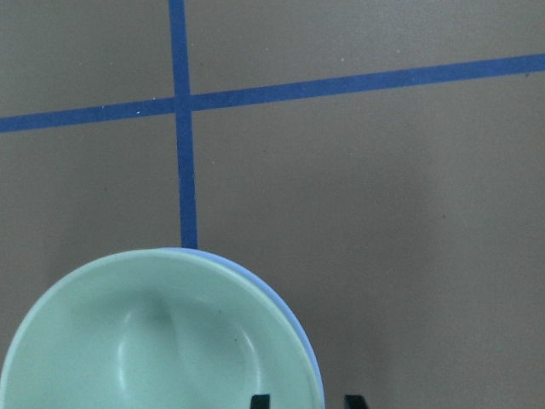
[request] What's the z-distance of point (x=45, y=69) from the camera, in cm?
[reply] 25.4cm, roughly.
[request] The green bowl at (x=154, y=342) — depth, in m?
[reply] That's 0.209m.
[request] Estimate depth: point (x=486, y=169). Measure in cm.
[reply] Depth: 21.7cm.
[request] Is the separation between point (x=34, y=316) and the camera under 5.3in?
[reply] No.
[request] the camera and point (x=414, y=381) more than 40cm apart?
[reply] No.
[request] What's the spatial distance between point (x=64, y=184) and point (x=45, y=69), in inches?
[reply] Just about 3.1in.
